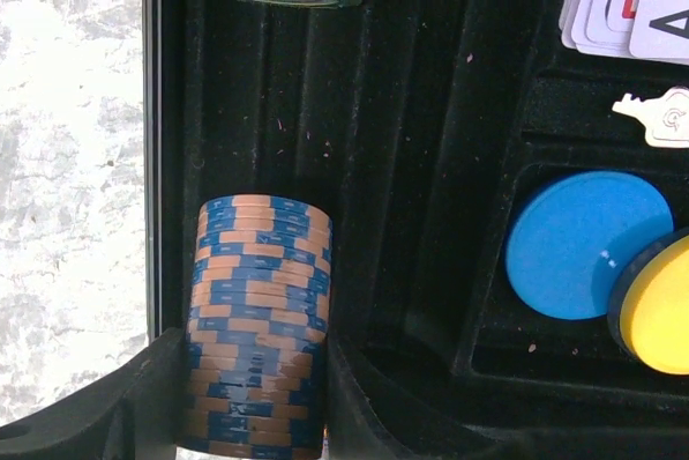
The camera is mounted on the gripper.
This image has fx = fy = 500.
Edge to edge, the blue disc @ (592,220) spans 49 mm.
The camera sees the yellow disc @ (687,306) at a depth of 150 mm.
